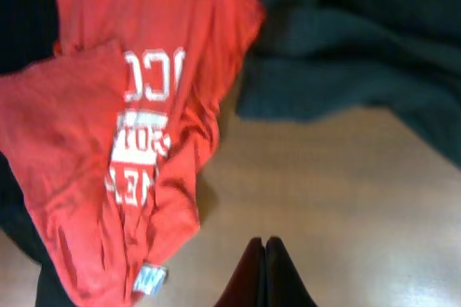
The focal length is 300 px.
does the red shirt @ column 129, row 126 fall within 0.4 metres of gripper tips
(Y/N)
=> Y
How far do I shift left or right to line up with the dark shirt @ column 417, row 71 in meters? Roughly is fine.
=> right: 0.17 metres
tcp to the dark shirt @ column 417, row 71 along the approach axis, how far
(in meters) Roughly is fine.
=> about 0.27 metres
